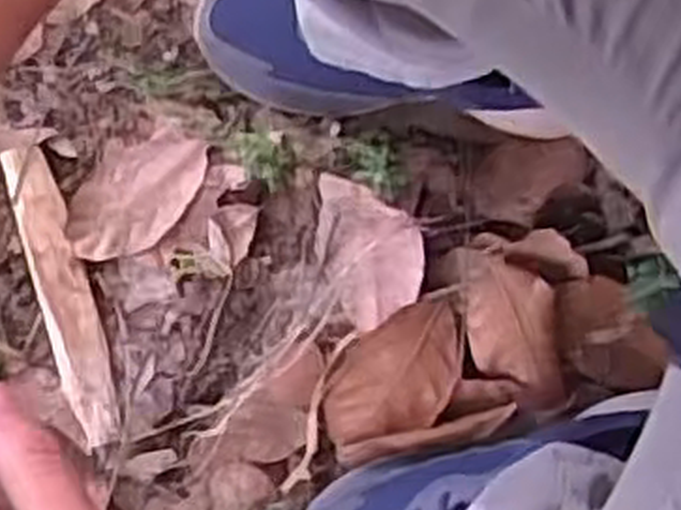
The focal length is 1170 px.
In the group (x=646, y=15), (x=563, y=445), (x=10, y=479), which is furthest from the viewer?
(x=563, y=445)

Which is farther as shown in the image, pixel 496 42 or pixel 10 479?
pixel 496 42

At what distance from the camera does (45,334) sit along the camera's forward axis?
2.697ft

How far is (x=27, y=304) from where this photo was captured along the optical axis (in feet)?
2.734

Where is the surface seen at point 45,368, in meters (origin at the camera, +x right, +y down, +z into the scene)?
(-0.206, 0.079, 0.818)

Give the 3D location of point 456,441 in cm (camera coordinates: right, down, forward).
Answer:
(7.6, 12.1, 78.8)

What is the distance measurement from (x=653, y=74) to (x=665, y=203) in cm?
9.2

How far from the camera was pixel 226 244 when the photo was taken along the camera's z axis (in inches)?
31.84

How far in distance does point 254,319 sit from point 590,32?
1.288 feet

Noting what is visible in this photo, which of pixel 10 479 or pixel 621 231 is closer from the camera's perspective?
pixel 10 479

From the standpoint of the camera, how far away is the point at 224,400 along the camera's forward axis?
2.614 feet

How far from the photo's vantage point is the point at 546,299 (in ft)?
2.535

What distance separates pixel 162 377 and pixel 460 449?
0.208m

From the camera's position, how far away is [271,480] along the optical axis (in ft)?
2.655

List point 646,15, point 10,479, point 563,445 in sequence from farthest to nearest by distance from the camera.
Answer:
point 563,445 → point 646,15 → point 10,479

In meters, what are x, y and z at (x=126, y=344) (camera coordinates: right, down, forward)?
(-0.151, 0.062, 0.824)

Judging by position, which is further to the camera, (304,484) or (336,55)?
(304,484)

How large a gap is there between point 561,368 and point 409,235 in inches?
5.55

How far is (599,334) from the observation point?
795 mm

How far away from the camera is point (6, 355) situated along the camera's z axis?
816mm

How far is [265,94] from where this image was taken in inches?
32.12

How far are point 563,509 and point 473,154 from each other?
0.263m

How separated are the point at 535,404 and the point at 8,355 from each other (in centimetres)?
36.3
